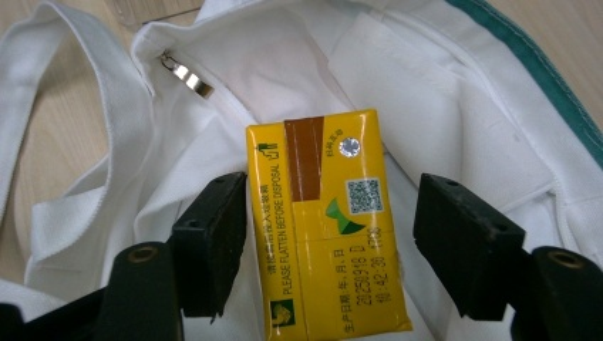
please estimate depth for the white cloth bag at (x=441, y=91) Answer: 17.9 centimeters
please estimate depth for the point at (x=531, y=66) Answer: 15.6 centimeters
please estimate depth for the small drink carton at (x=327, y=228) Answer: 8.6 centimeters
please estimate depth for the point at (x=16, y=260) Answer: 17.5 centimeters
please estimate depth for the point at (x=420, y=58) Answer: 17.8 centimeters
